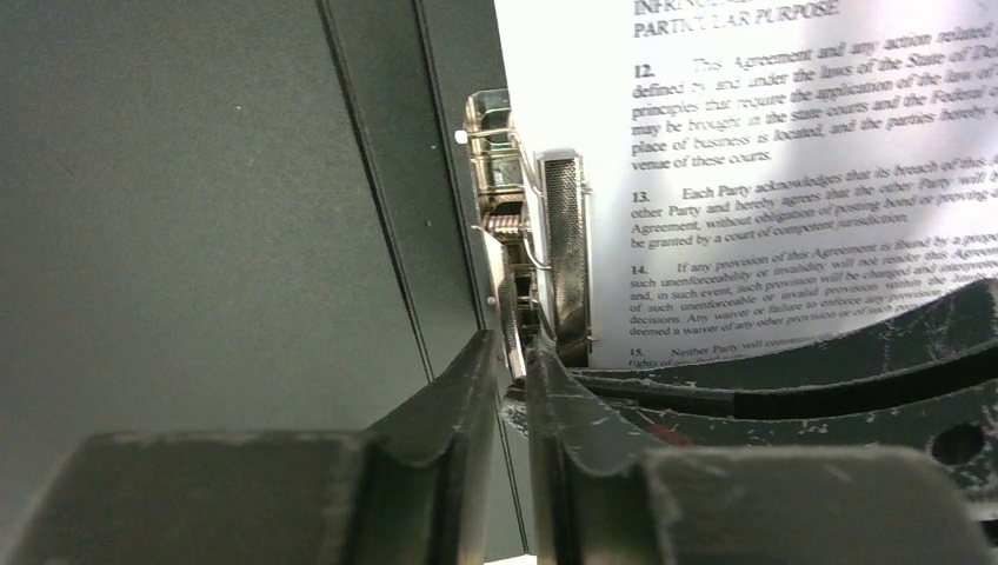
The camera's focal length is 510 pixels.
**Question:** tcp to the clip lever seen at (504, 284) along the approach axis, how far
(Unit: m) A rough figure will do. Reply in plain English.
**Answer:** Something like 0.01 m.

